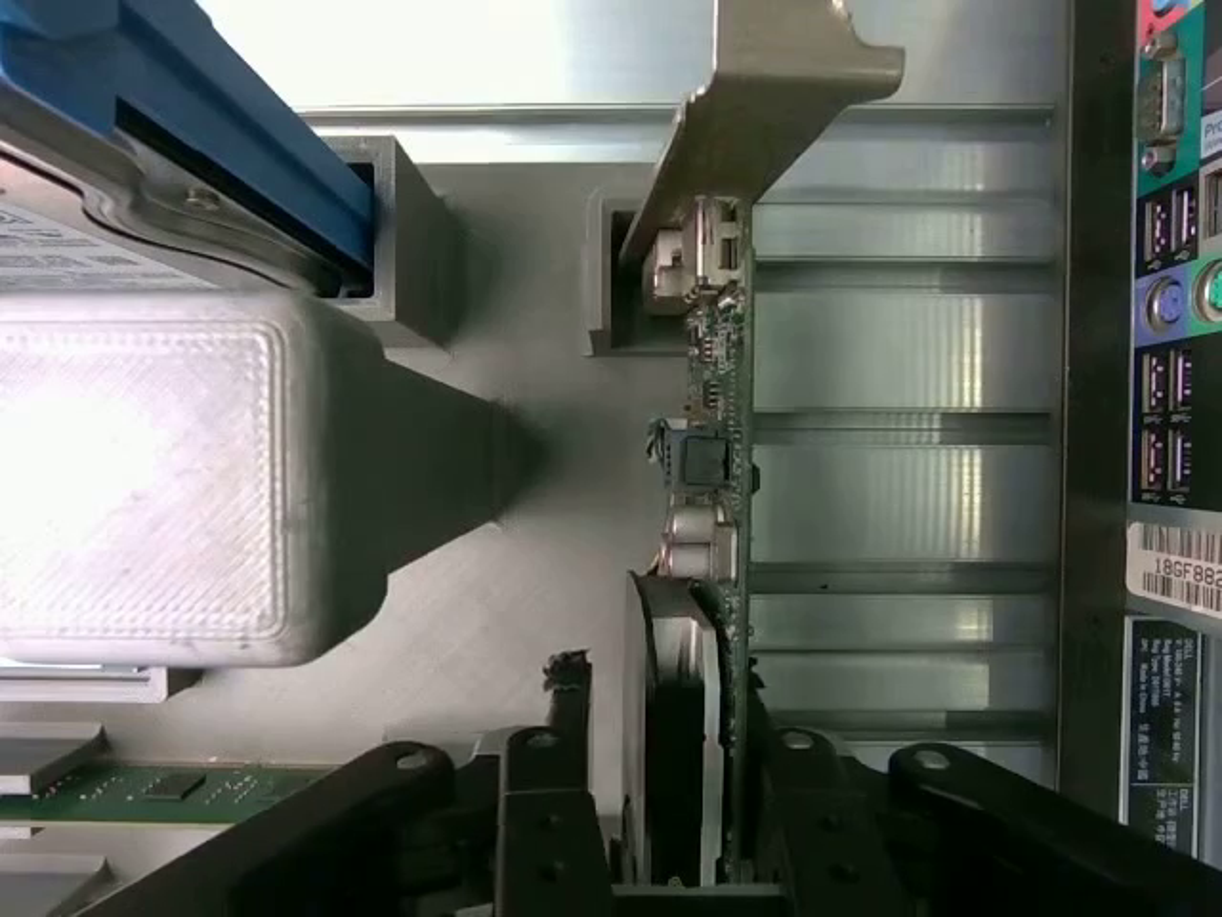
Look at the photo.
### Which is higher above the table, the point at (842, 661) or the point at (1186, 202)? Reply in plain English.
It's the point at (1186, 202).

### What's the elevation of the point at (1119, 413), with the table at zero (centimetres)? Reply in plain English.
Its height is 1.8 centimetres.

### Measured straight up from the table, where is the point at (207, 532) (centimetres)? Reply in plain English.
It's 14.1 centimetres up.

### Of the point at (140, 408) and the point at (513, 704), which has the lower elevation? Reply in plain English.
The point at (513, 704) is lower.

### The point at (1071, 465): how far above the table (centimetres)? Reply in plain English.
Its height is 1.6 centimetres.

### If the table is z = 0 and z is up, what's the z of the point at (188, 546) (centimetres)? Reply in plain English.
Its height is 14.1 centimetres.

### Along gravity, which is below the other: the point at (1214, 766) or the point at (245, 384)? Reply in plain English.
The point at (1214, 766) is lower.

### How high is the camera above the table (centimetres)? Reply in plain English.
It's 19.5 centimetres up.

